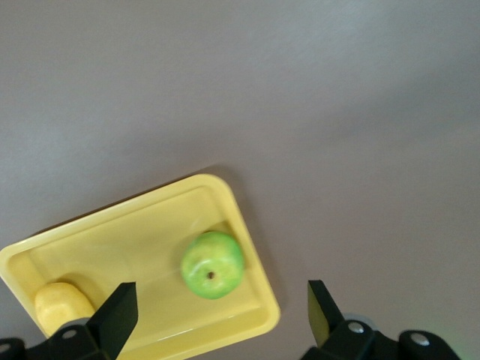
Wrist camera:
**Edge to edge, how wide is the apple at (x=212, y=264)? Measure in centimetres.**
~7.9 centimetres

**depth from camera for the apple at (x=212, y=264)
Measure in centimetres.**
~34.7 centimetres

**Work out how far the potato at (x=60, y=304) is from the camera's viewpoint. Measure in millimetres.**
~382 millimetres

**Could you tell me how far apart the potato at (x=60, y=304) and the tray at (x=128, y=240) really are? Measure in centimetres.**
~11.9 centimetres

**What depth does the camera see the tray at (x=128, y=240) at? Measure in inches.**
~15.9 inches

